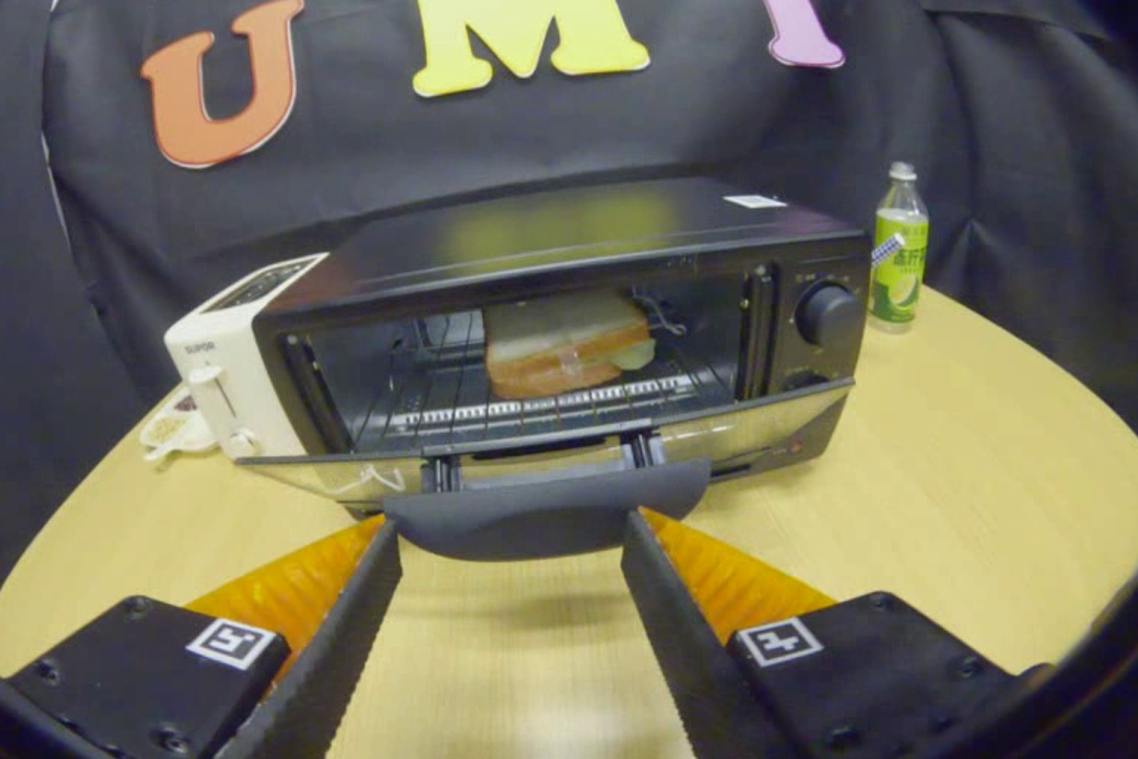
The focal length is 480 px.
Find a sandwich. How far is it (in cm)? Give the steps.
Pixel: (569, 344)
Edges: (486, 358), (648, 330)
Size in pixels = √((648 − 486)² + (358 − 330)²) = 164 px
Physical size ≈ 11.5 cm
Depth = focal length × physical size / size in pixels = 480 × 11.5 / 164 = 33.7 cm
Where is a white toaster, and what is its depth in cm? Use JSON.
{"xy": [230, 363], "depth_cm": 32.1}
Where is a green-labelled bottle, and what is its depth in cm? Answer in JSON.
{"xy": [907, 257], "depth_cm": 33.9}
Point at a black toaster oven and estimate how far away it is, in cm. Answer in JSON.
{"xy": [591, 238], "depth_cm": 24.2}
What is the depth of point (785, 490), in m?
0.265
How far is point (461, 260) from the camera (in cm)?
24.1
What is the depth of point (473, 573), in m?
0.256
